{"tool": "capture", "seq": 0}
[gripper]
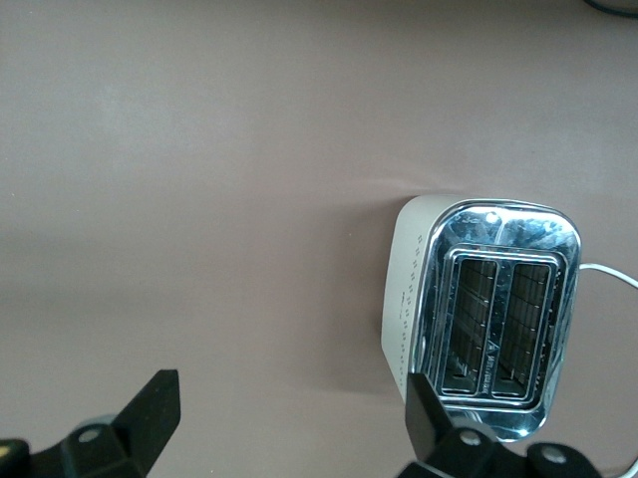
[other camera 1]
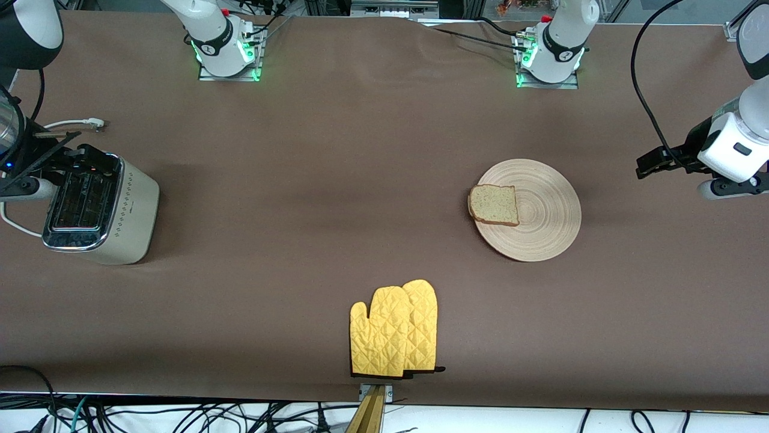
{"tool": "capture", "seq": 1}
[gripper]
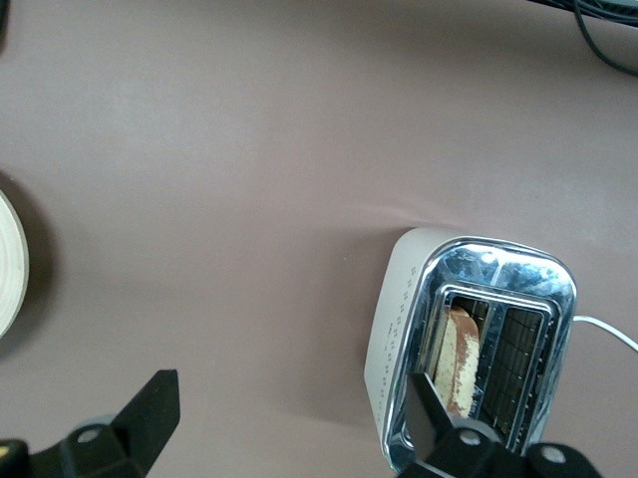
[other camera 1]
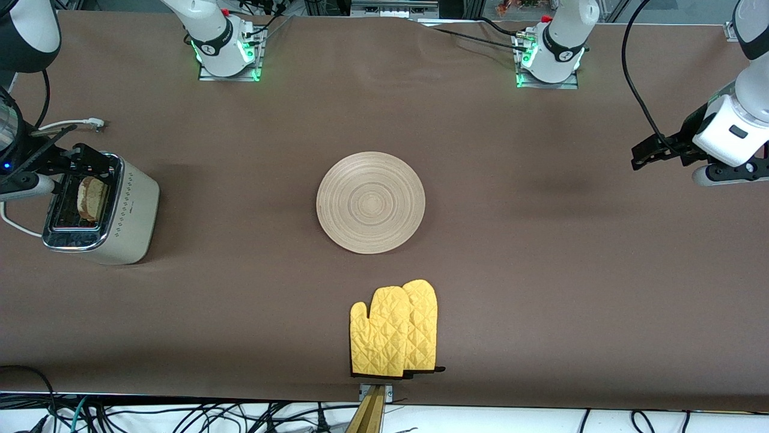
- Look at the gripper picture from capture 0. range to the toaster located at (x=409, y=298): 40.6 centimeters
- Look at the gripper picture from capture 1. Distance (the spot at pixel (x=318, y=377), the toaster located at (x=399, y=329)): 21.3 centimeters
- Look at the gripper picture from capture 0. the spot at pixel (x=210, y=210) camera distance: 53.3 centimeters
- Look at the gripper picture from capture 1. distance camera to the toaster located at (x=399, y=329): 38.5 centimeters
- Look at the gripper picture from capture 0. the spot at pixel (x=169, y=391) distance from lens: 14.1 centimeters
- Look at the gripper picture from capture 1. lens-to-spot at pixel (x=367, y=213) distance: 52.8 centimeters
